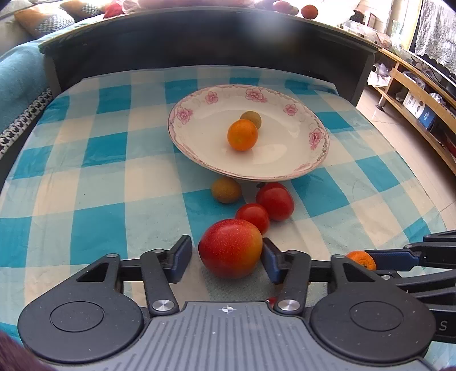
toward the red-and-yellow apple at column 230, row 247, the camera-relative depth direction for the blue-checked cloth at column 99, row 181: closer
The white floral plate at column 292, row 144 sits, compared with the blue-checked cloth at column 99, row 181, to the right in the photo.
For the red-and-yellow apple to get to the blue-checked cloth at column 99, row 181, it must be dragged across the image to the left.
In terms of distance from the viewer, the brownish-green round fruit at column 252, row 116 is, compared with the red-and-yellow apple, farther.
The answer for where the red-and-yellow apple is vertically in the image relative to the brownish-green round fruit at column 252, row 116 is down.
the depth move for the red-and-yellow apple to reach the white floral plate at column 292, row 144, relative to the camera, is farther
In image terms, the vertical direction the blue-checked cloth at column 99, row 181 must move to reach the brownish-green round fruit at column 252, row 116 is up.
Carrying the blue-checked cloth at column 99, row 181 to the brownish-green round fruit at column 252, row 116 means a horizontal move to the right in the frame.
